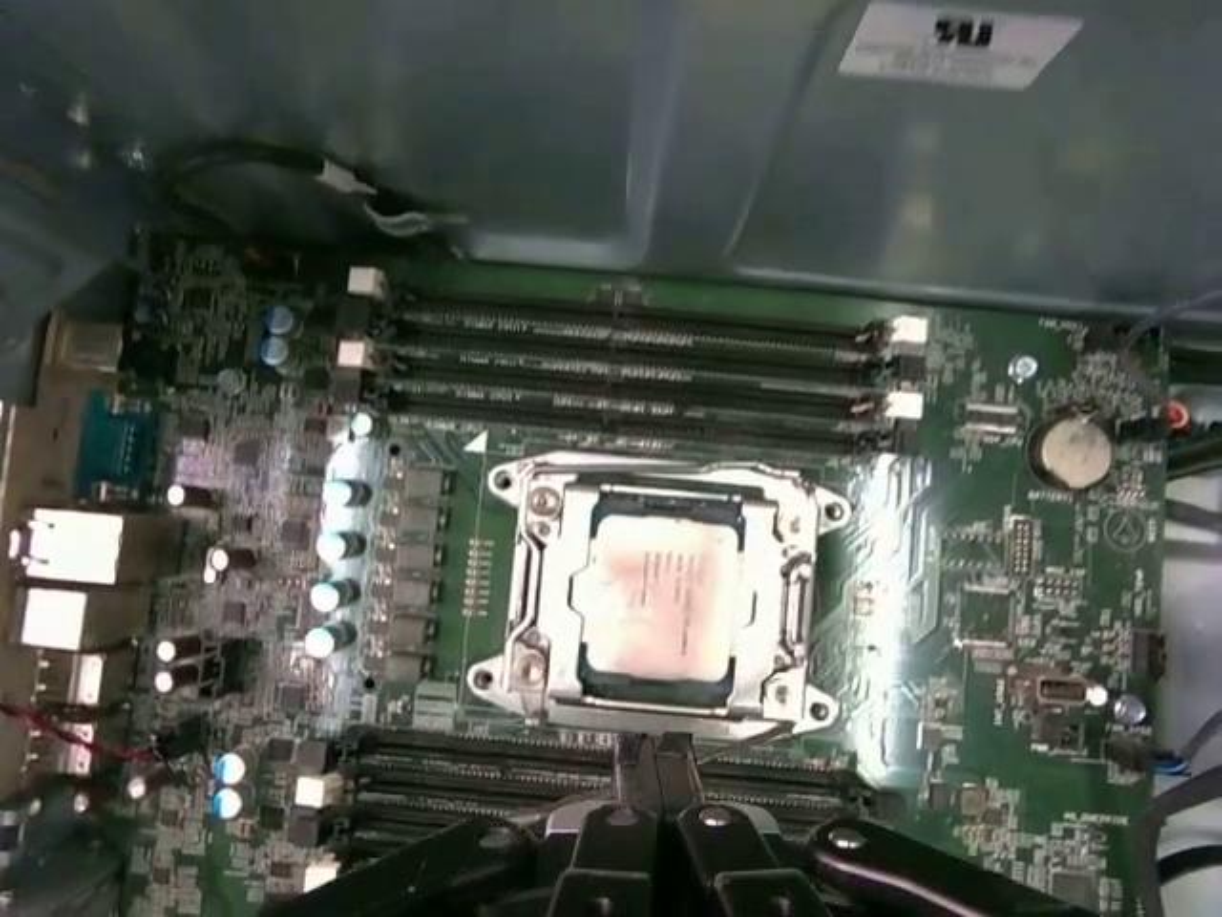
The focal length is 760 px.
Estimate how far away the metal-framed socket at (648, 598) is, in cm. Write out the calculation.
True span ≈ 8.3 cm
Edge pixels: (511, 588), (810, 610)
Apparent span = √((810 - 511)² + (610 - 588)²) = 300 px
Distance from the camera = focal length · true span / apparent span = 760 · 8.3 / 300 = 21.0 cm
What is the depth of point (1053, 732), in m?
0.213
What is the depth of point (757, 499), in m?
0.213
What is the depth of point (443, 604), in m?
0.215
